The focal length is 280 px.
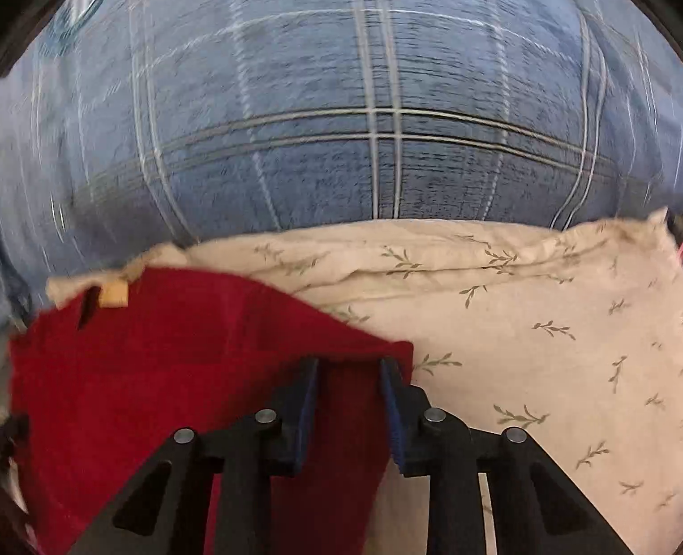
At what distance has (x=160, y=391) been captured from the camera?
0.369ft

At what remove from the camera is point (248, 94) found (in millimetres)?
135

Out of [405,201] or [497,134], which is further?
[405,201]

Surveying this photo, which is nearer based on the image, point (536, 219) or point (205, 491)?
point (205, 491)

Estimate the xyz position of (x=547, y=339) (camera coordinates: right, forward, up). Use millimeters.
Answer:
(108, 112, -31)

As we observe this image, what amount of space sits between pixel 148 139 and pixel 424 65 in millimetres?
189

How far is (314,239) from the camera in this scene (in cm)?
18.5

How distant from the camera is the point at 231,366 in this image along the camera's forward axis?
4.60 inches

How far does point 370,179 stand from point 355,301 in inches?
3.21

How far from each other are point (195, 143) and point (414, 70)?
145mm

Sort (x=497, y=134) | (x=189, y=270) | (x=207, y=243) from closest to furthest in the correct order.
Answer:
1. (x=497, y=134)
2. (x=189, y=270)
3. (x=207, y=243)

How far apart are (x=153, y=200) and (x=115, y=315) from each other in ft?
0.310

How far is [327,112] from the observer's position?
144 millimetres

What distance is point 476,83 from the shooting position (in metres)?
0.123

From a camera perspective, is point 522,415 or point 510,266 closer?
point 522,415

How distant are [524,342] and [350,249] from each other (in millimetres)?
117

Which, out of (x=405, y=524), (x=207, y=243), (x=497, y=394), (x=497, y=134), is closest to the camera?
(x=405, y=524)

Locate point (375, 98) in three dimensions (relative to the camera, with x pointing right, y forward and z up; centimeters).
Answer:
(1.9, 13.8, 10.6)

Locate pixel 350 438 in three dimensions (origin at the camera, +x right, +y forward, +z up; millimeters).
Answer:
(3, 101, -67)

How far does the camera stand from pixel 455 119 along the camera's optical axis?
0.140 metres

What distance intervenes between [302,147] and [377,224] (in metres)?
0.072

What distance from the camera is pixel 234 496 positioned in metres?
0.046

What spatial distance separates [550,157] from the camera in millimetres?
141
